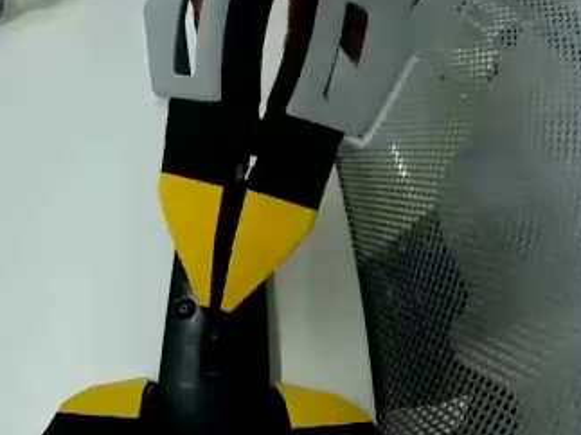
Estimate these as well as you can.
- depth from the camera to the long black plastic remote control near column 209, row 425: 3.8 inches
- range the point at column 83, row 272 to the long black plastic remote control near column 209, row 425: 3.8 inches
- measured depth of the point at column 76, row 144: 8.3 inches
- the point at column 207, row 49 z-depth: 3.7 inches
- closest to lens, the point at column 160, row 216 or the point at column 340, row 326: The point at column 340, row 326
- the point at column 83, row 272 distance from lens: 5.9 inches
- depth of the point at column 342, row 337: 5.9 inches
